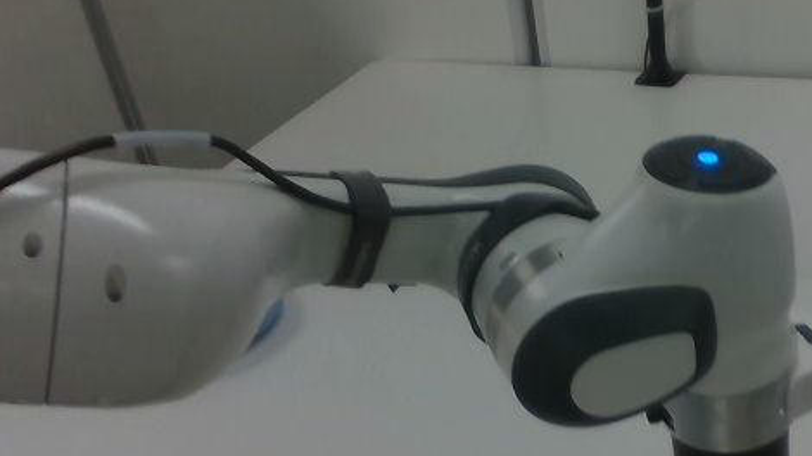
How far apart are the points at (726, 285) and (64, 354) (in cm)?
31.5
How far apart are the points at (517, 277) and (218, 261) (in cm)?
16.3
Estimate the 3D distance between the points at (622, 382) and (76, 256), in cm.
26.4
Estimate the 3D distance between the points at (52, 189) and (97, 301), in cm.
5.1
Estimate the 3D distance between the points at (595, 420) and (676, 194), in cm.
12.6
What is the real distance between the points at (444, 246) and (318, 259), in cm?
7.6
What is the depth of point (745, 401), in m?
0.597
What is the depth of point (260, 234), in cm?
48.3
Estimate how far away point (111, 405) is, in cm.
45.6
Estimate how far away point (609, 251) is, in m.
0.535
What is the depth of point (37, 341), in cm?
41.7
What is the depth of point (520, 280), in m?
0.551
